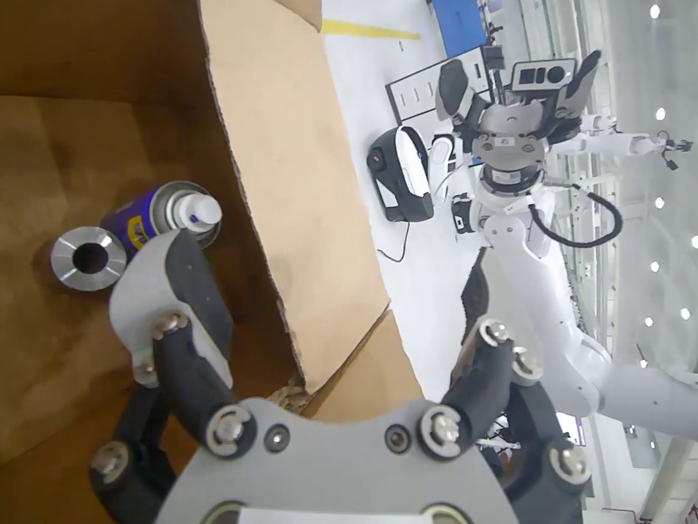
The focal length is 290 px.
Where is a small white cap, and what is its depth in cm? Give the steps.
Location: (199, 212)
Edges: (176, 203), (219, 222)
Size in the image = √((219 - 176)² + (222 - 203)²) = 47 px
Physical size ≈ 2.5 cm
Depth = focal length × physical size / size in the image = 290 × 2.5 / 47 = 15.4 cm
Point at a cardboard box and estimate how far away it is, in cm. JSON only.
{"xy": [94, 84], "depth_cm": 19.1}
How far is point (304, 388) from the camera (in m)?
0.16
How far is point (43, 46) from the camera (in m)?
0.14
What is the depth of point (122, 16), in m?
0.14
